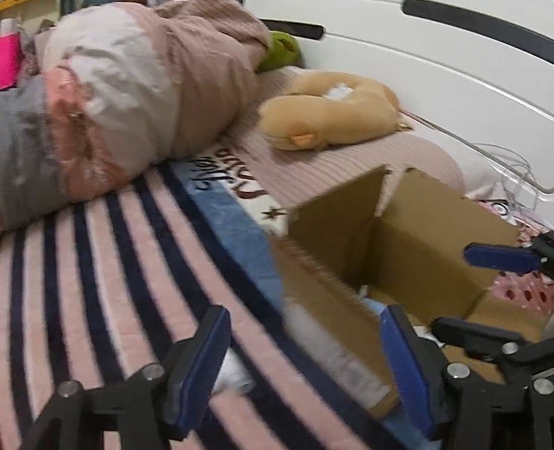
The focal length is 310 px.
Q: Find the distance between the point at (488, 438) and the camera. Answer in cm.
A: Roughly 4.6 centimetres
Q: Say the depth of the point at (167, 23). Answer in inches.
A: Roughly 19.0 inches
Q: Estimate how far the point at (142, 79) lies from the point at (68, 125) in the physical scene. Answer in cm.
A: Roughly 15.7 centimetres
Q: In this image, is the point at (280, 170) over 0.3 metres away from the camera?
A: Yep
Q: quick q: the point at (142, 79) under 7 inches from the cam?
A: Nope
